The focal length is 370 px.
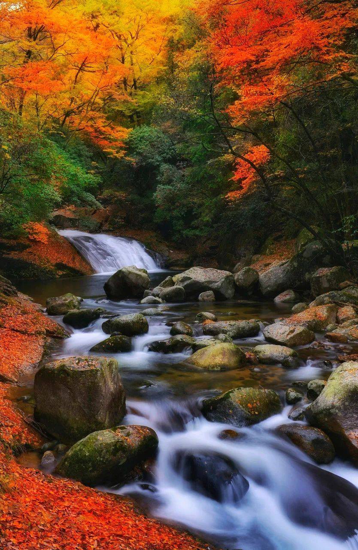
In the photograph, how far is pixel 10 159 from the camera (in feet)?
36.0

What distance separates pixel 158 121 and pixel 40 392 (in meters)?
22.4

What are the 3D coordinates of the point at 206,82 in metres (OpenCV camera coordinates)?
(1.25, -8.84, 16.94)

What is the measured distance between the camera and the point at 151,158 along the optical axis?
2358 centimetres

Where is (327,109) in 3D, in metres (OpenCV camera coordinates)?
(4.54, -5.04, 11.27)

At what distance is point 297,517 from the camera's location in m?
3.88

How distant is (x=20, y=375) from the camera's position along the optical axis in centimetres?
613

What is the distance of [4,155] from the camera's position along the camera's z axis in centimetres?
1018

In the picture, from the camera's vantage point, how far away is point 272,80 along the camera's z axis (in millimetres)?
10523

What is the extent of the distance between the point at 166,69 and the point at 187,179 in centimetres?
1228

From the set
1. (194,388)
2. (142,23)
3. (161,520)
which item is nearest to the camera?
(161,520)

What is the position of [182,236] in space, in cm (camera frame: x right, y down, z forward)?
(22, -264, 2508)

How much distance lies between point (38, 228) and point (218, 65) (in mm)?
10650

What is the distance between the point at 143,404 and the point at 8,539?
10.7 feet

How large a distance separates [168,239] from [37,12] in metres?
14.5

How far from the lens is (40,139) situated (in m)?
12.6

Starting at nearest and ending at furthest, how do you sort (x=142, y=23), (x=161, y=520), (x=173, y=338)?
(x=161, y=520), (x=173, y=338), (x=142, y=23)

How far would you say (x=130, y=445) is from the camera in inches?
159

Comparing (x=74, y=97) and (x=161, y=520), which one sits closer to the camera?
(x=161, y=520)

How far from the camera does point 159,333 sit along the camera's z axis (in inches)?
361

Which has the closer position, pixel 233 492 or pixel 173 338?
pixel 233 492

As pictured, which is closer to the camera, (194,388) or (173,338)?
(194,388)

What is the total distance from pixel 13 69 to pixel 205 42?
29.7 ft
